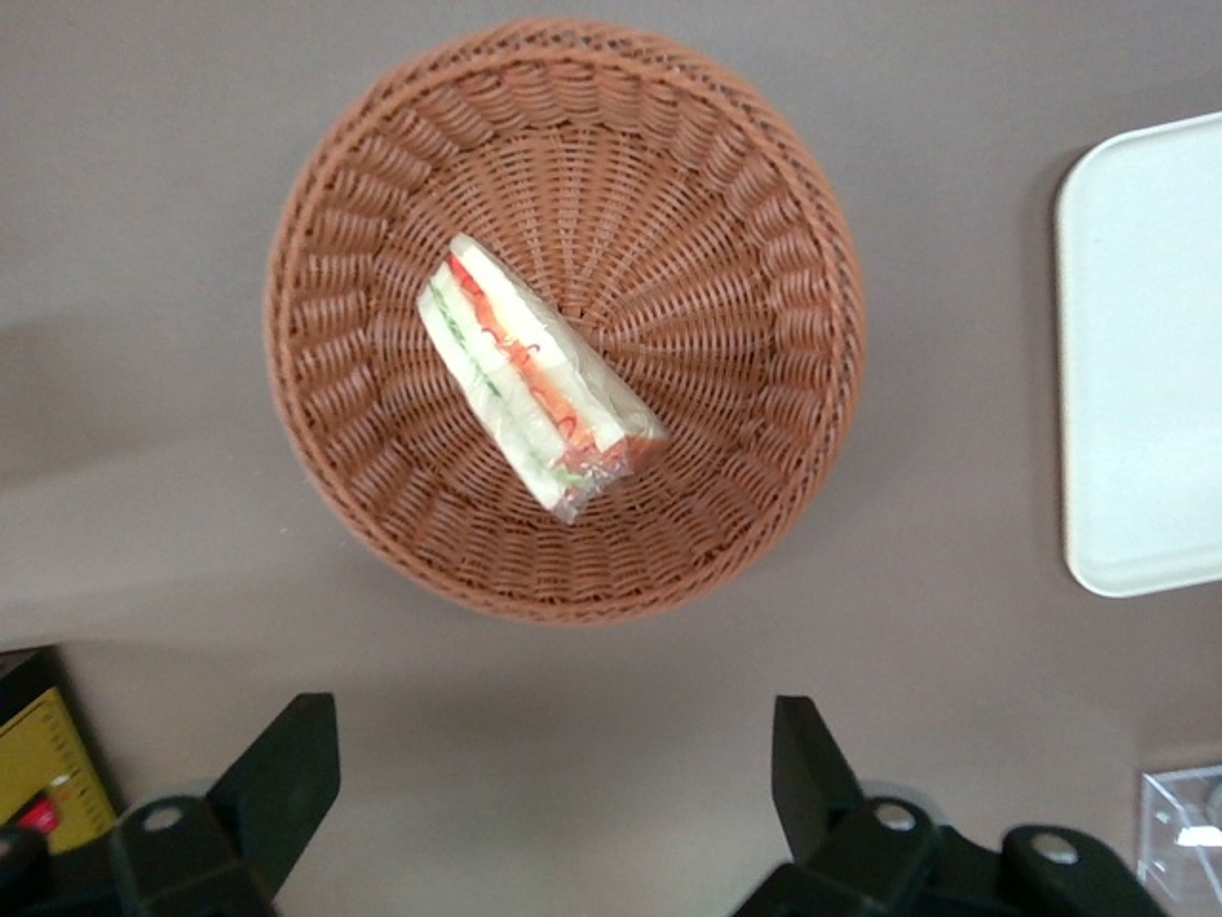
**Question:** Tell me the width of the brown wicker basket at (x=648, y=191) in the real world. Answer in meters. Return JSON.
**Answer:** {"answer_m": 0.29}

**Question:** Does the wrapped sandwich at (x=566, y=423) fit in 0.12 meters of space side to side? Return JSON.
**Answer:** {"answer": true}

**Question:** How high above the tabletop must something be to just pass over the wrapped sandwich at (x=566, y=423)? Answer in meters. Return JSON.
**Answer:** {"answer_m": 0.13}

